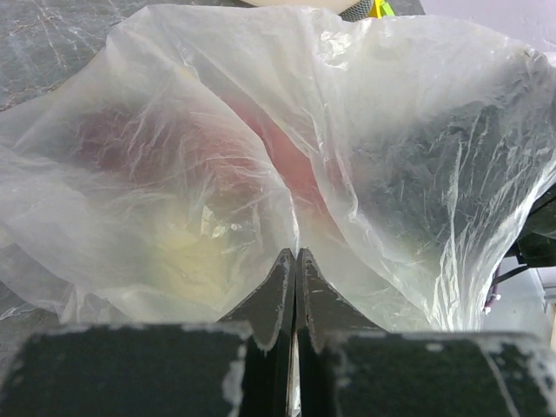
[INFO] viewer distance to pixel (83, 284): 19.2 cm
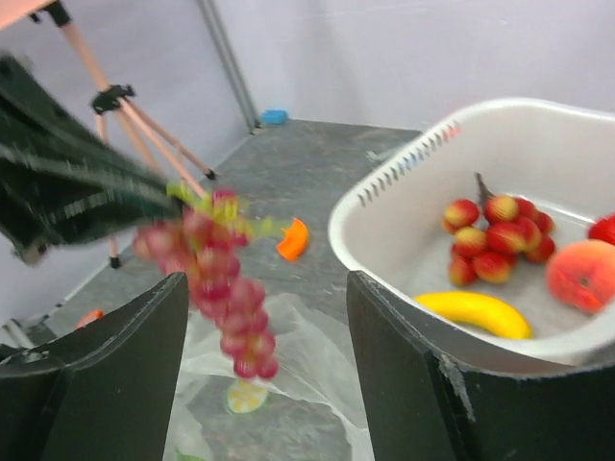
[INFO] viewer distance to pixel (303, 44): 86.3 cm
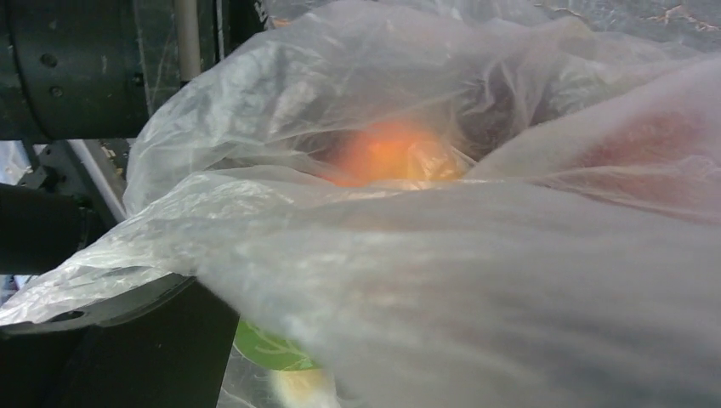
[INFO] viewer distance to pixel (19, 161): 34.5 cm
